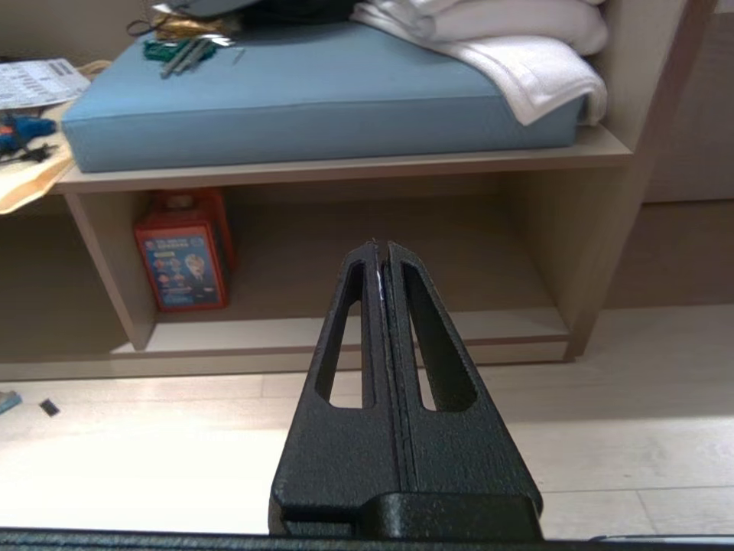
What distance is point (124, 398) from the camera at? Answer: 89 cm
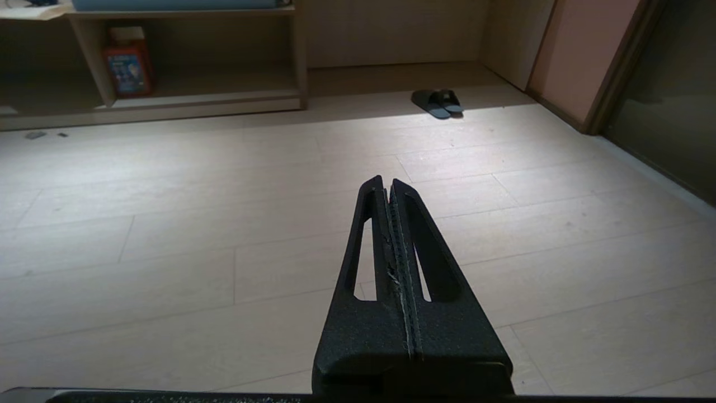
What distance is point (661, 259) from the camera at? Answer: 103 cm
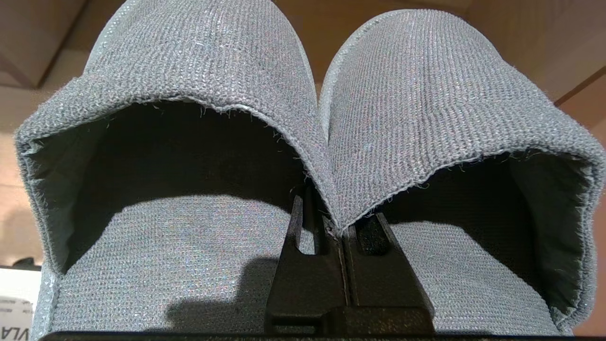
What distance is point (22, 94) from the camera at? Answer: 73 cm
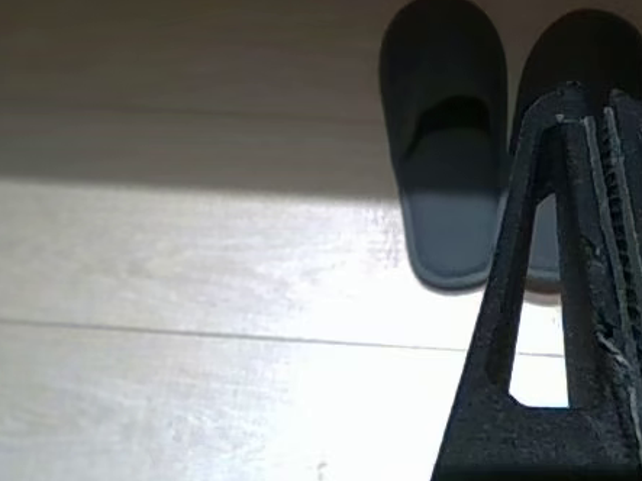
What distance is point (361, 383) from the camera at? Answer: 72 cm
